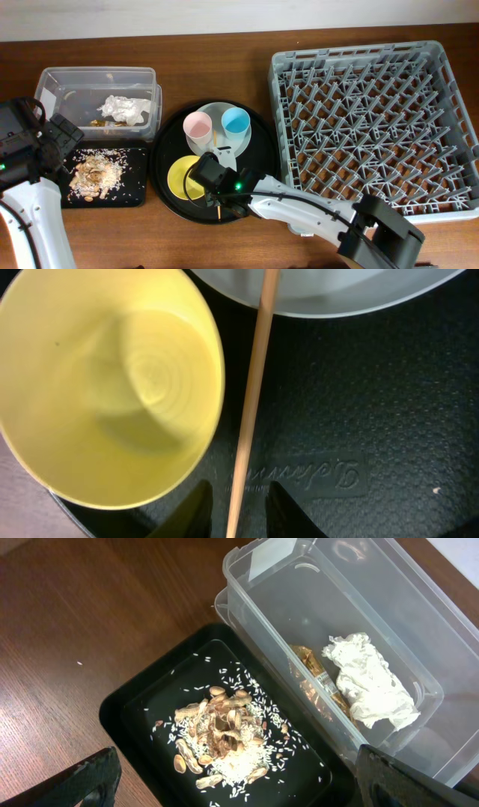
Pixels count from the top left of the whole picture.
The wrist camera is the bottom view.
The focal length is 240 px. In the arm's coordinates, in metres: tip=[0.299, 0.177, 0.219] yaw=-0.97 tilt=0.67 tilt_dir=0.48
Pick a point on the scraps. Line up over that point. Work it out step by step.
Scraps: pixel (220, 734)
Where the gripper would land: (223, 736)
Error right in the picture ≈ -0.003 m
Error up in the picture ≈ 0.002 m
Picture right, in the arm's axes = (cos(yaw), sin(yaw)) = (cos(-0.97), sin(-0.97)) = (0.565, -0.825)
Picture up, in the arm's axes = (-sin(yaw), cos(yaw)) = (0.825, 0.565)
Move = error right × picture right + error up × picture up = -0.003 × (0.565, -0.825) + 0.002 × (0.825, 0.565) = (0.000, 0.004) m
Goal = tip + move = (0.299, 0.177) + (0.000, 0.004) = (0.299, 0.181) m
Length of the move = √(0.000² + 0.004²) = 0.004 m
Lined up already (within 0.02 m)? 0.004 < 0.02, so yes
